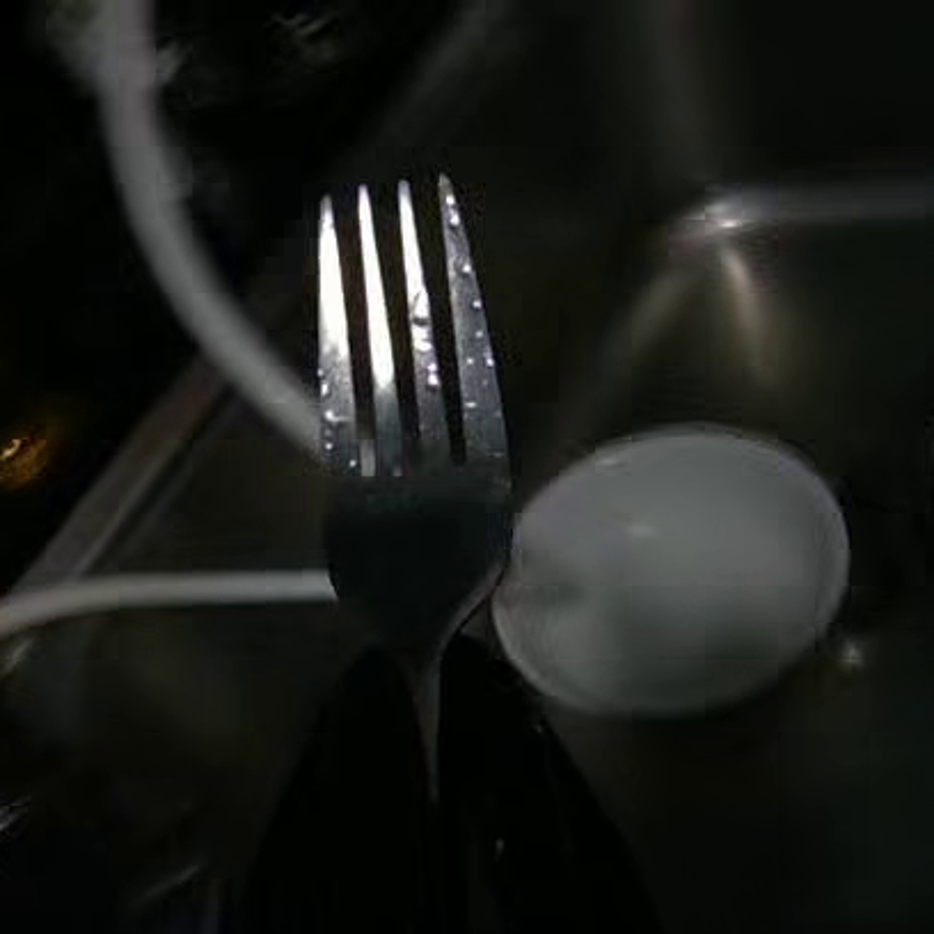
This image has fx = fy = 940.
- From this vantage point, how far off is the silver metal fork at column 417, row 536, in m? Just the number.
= 0.110
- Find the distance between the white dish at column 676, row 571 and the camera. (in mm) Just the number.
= 430
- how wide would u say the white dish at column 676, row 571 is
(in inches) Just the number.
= 6.1
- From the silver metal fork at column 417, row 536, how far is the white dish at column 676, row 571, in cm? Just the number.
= 35.0
